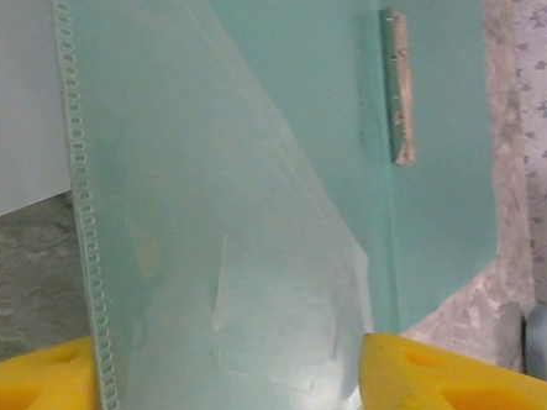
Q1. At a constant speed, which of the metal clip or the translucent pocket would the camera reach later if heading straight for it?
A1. the metal clip

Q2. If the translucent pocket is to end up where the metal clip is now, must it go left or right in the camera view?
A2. right

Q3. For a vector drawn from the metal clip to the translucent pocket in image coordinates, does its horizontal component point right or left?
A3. left

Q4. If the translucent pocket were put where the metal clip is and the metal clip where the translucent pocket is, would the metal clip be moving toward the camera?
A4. yes

